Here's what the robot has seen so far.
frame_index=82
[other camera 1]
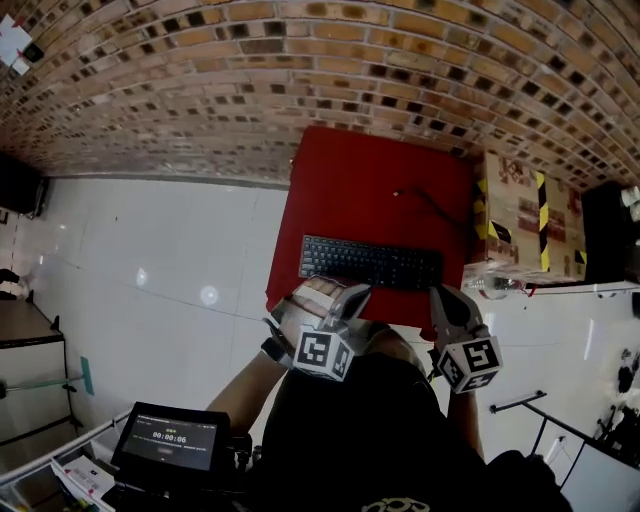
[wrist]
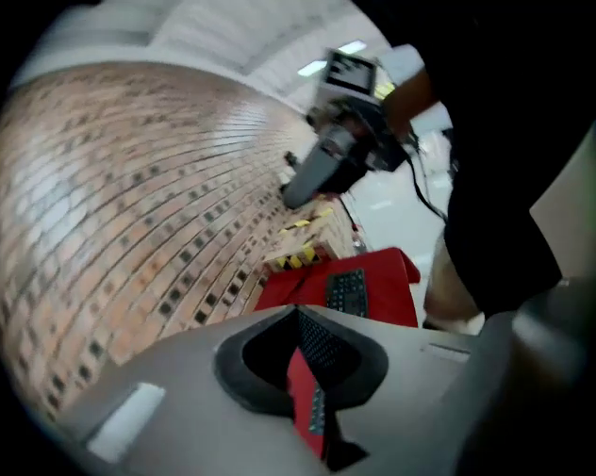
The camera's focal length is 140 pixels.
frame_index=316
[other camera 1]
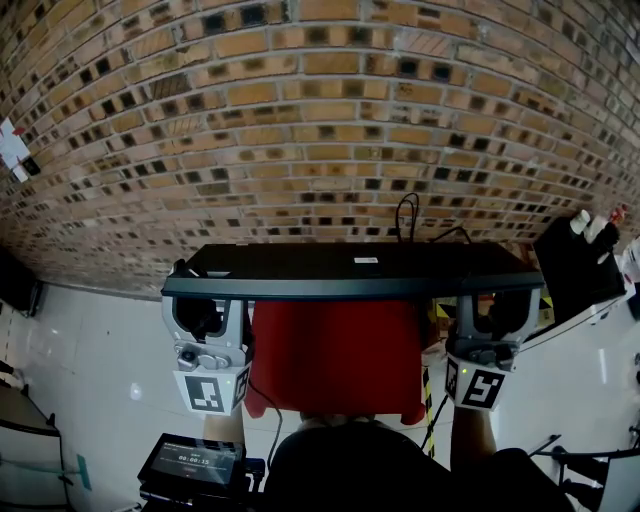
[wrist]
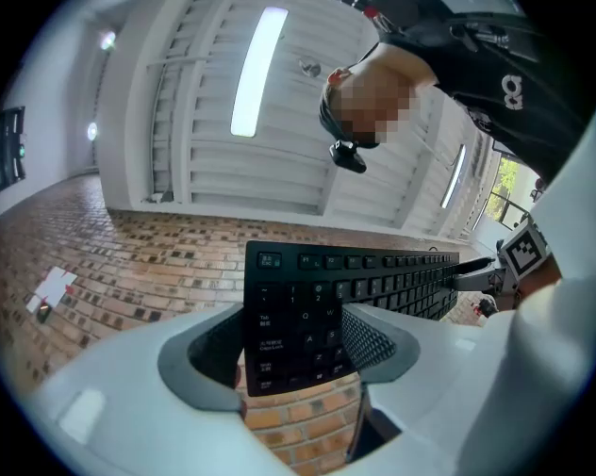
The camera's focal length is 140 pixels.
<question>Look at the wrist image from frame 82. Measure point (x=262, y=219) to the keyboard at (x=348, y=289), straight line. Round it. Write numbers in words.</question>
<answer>sixty-seven centimetres</answer>
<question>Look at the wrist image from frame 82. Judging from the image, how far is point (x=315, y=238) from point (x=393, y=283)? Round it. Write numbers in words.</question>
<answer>thirty-seven centimetres</answer>
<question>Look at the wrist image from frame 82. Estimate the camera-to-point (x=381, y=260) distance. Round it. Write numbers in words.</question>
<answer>forty-two centimetres</answer>
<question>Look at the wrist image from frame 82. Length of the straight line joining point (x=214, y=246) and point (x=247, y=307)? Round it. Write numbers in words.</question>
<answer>thirty-two centimetres</answer>
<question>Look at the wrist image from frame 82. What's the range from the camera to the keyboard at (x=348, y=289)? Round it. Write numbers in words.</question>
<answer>forty centimetres</answer>
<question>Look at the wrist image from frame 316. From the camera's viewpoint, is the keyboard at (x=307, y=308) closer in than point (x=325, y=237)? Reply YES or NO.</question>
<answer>YES</answer>
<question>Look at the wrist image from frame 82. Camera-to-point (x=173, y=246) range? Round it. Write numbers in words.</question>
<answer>forty-two centimetres</answer>
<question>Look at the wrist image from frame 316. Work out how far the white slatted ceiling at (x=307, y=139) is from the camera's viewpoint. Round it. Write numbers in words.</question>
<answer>one hundred thirty centimetres</answer>
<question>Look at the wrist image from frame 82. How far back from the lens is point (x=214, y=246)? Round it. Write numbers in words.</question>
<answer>fifty-seven centimetres</answer>
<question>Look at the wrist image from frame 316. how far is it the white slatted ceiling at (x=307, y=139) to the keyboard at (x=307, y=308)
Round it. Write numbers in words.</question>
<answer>one hundred sixty-two centimetres</answer>
